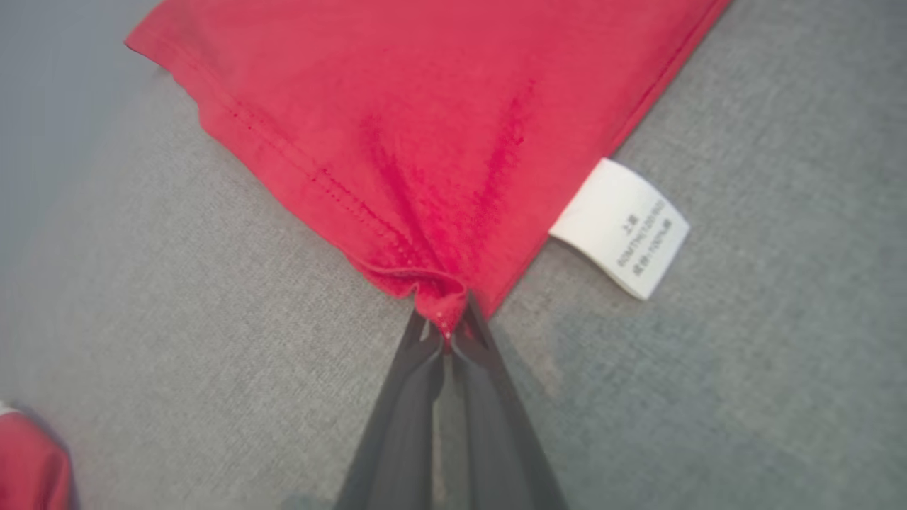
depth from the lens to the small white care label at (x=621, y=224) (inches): 4
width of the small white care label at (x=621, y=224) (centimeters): 3
